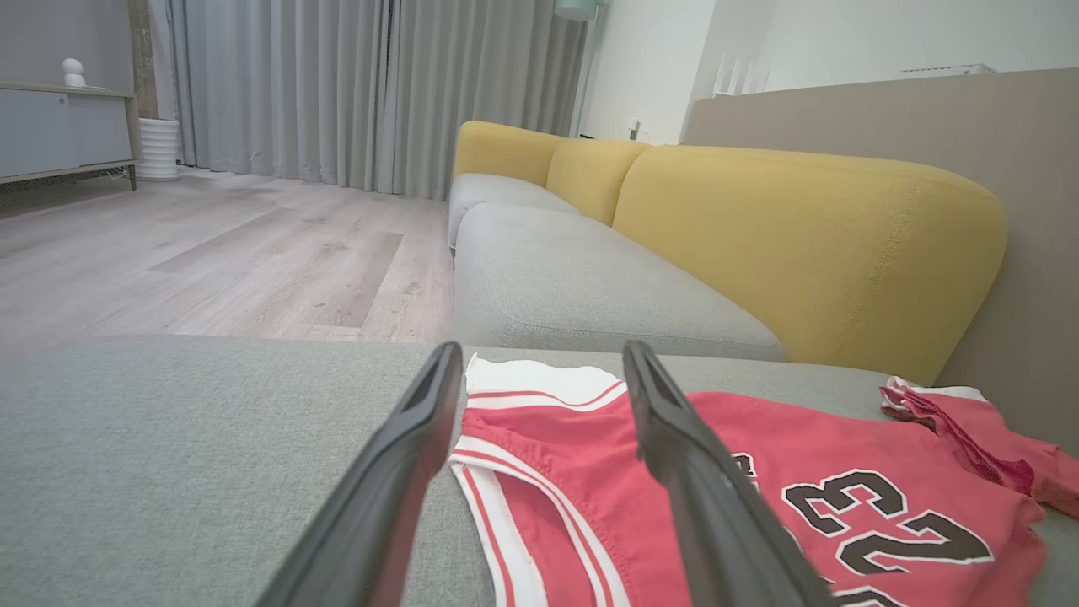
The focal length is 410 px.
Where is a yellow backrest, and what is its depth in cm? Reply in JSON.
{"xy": [848, 245], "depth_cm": 70.2}
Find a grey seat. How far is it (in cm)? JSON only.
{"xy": [563, 287], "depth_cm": 70.7}
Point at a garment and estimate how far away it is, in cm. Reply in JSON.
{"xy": [912, 534], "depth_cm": 23.6}
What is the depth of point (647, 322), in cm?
67.5
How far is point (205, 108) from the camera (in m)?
2.837
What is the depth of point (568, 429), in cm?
28.4
